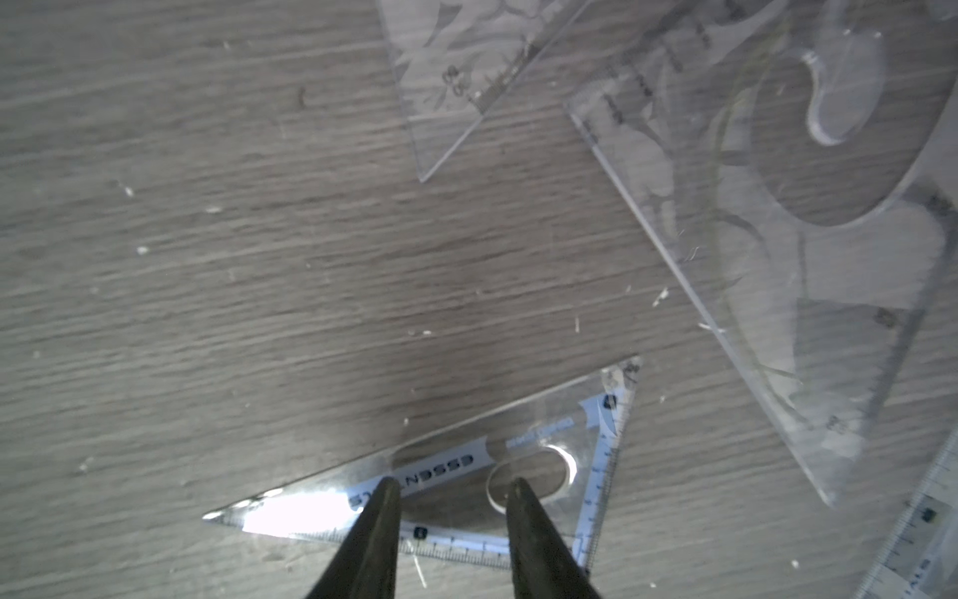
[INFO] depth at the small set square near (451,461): 99 millimeters
